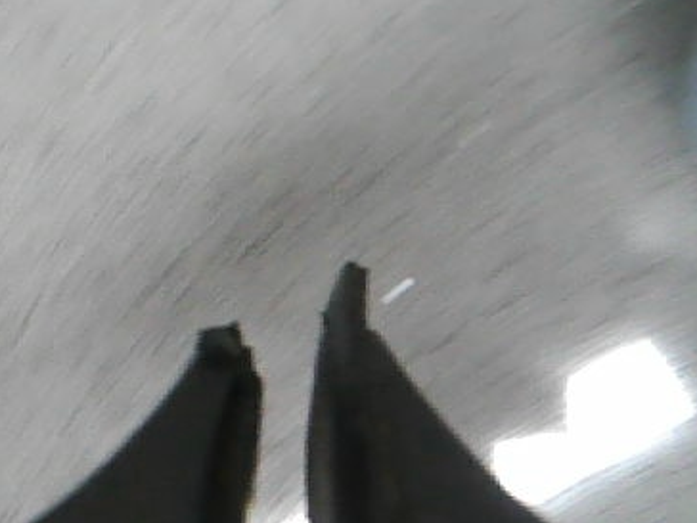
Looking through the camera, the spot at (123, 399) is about 30.1 cm away.
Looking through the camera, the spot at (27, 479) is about 30.2 cm away.
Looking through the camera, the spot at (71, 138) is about 30.7 cm away.
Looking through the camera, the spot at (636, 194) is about 28.8 cm away.
